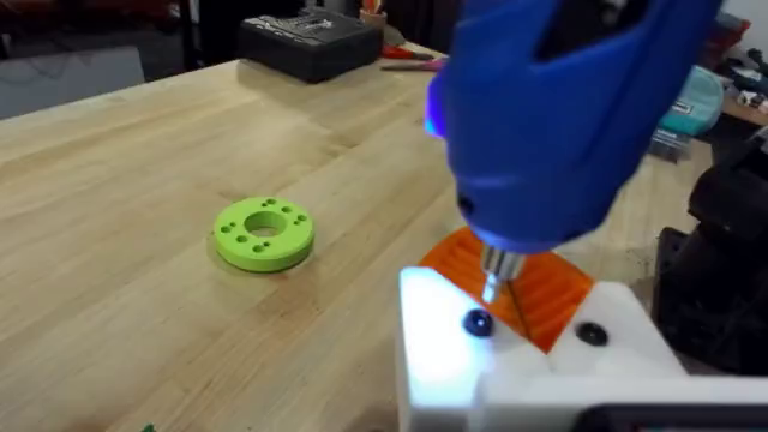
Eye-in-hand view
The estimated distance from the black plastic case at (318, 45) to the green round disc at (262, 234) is 0.411 metres.
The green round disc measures 0.084 metres across.
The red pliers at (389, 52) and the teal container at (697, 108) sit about 0.548 metres from each other.
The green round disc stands 0.021 metres high.
